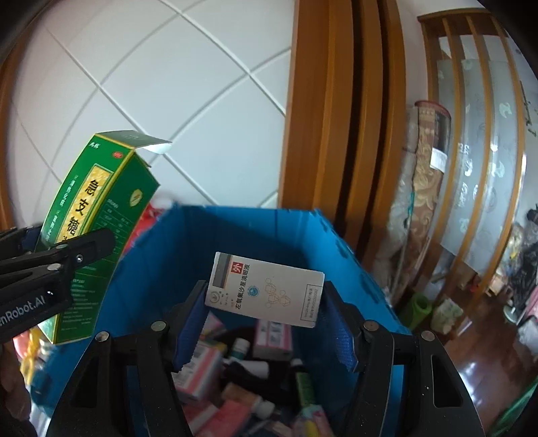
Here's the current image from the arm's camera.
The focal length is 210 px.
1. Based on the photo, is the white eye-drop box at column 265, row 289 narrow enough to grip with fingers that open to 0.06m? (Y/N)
Y
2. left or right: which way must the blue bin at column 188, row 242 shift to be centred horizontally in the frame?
right
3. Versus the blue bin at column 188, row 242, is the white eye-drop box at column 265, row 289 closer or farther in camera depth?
closer
